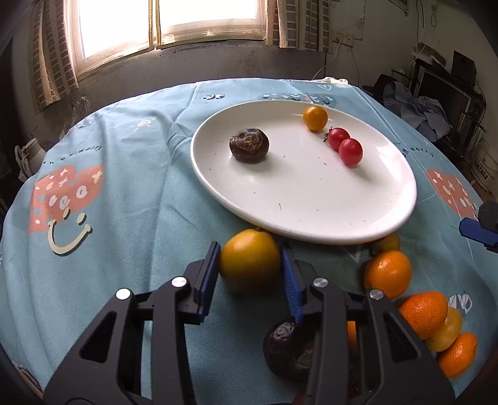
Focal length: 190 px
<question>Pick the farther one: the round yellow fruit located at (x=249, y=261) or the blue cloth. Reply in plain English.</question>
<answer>The blue cloth, by depth.</answer>
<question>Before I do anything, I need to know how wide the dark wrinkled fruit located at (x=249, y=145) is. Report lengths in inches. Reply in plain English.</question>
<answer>It's about 1.7 inches across.</answer>
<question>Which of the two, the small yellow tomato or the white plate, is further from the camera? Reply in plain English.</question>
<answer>The small yellow tomato is deeper.</answer>
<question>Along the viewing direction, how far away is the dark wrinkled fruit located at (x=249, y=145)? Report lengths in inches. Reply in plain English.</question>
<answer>It's 7.6 inches away.</answer>
